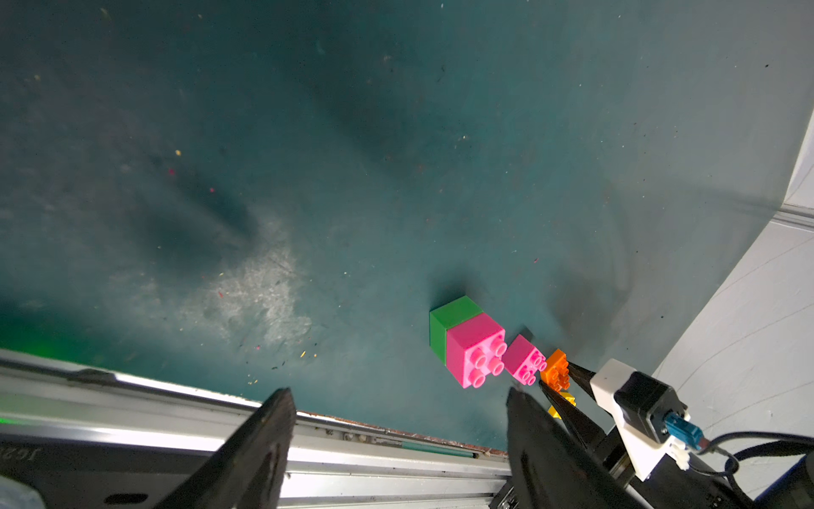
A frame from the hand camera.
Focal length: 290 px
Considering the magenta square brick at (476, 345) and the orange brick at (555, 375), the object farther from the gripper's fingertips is the orange brick.
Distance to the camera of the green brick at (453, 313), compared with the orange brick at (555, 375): closer.
